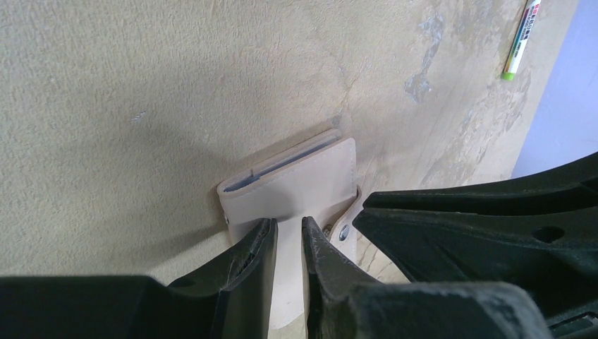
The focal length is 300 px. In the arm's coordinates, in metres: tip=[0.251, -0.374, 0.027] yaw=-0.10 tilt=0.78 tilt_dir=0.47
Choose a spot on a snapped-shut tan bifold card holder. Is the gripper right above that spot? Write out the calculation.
Snapped-shut tan bifold card holder: pixel (297, 186)
Where the gripper would land: (279, 217)
Error right in the image ~ 0.011 m
Error up in the image ~ 0.014 m
Image right, in the arm's axes = (cos(yaw), sin(yaw)) = (cos(-0.10), sin(-0.10)) = (0.995, -0.100)
Image up, in the arm's axes = (-sin(yaw), cos(yaw)) = (0.100, 0.995)
Move = error right * image right + error up * image up = 0.011 * (0.995, -0.100) + 0.014 * (0.100, 0.995) = (0.012, 0.013) m
Target = tip + move = (0.251, -0.374) + (0.012, 0.013) = (0.263, -0.361) m
Distance to move = sqrt(0.012**2 + 0.013**2) = 0.018 m
Lined up (within 0.02 m)? 0.018 < 0.02, so yes
